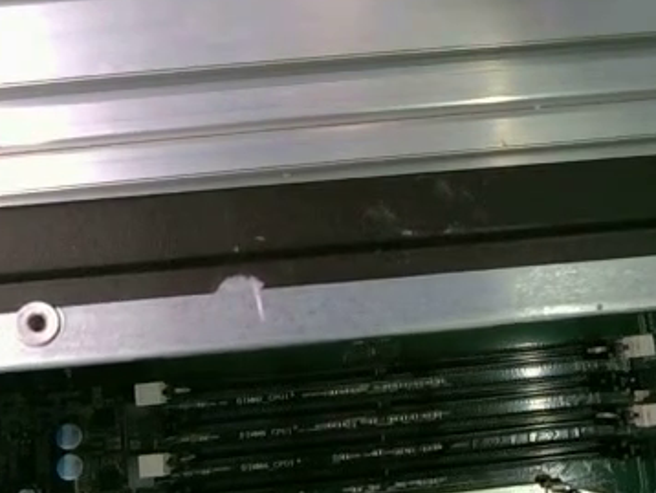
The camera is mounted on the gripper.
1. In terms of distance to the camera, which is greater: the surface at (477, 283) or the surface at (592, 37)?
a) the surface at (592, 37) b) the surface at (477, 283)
a
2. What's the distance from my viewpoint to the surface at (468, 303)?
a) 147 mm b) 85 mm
b
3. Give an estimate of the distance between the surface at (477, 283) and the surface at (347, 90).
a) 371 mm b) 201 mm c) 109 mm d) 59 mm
b
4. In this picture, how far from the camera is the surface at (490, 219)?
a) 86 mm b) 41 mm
a
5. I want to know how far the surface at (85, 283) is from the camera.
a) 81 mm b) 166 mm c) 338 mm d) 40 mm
a
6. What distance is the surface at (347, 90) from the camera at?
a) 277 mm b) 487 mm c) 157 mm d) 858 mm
a
